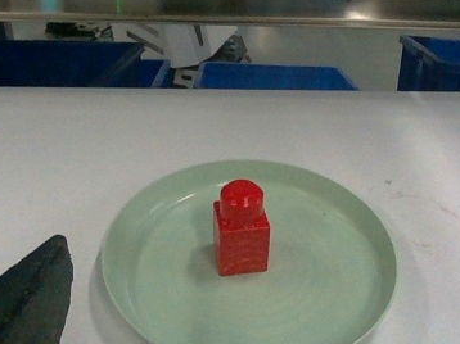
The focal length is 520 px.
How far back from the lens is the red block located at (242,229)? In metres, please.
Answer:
The camera is 0.304 metres from the red block located at (242,229).
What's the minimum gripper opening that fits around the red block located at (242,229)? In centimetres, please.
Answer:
Looks like 3.3 centimetres.
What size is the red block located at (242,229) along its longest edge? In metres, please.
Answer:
About 0.060 metres.
